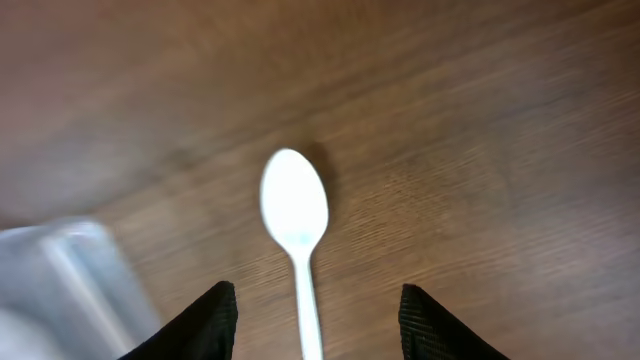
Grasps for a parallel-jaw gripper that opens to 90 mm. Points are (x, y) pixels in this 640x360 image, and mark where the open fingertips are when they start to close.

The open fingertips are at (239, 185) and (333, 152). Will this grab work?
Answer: Yes

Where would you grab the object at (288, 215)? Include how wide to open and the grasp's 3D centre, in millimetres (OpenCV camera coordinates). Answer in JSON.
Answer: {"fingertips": [[247, 213], [344, 193]], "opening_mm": 60, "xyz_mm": [-13, 15, 197]}

